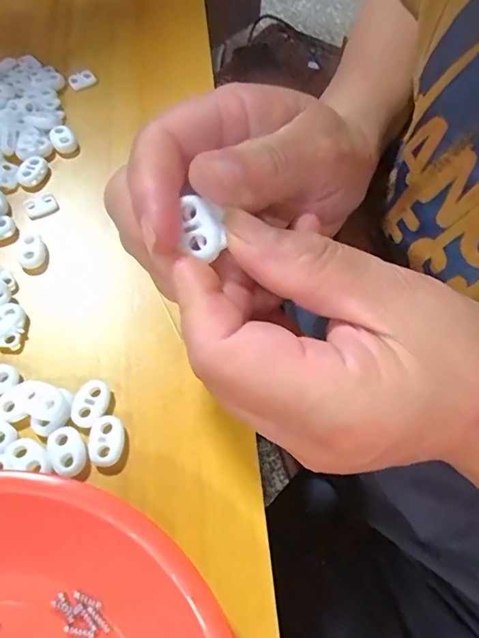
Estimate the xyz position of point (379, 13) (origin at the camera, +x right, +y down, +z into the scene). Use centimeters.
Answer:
(9.0, -19.7, 29.5)

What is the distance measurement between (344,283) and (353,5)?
157.4 centimetres

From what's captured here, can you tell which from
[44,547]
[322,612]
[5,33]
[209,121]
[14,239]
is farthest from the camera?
[5,33]

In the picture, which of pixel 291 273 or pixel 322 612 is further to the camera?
pixel 322 612

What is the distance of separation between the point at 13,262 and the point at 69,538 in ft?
0.477

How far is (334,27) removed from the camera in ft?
4.211

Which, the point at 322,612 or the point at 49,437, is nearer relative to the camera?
the point at 49,437

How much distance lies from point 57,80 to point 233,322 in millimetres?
289

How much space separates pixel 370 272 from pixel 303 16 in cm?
145.9

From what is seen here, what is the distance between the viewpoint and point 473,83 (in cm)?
18.5

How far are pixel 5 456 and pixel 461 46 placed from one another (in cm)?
25.9

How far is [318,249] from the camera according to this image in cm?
13.1

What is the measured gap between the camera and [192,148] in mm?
147

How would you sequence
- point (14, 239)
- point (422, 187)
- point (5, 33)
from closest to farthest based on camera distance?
point (422, 187) < point (14, 239) < point (5, 33)

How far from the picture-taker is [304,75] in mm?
688

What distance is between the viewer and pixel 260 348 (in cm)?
11.7

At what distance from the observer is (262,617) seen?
17.9cm

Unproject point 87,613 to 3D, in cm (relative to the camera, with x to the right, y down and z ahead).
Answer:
(-5.9, 11.4, 17.6)

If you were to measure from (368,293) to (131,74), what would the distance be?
31.0 centimetres

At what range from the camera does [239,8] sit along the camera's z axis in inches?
36.51

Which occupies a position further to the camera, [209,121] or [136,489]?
[136,489]

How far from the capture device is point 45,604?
0.177m

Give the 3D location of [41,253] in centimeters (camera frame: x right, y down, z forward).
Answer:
(-10.8, -3.6, 25.1)
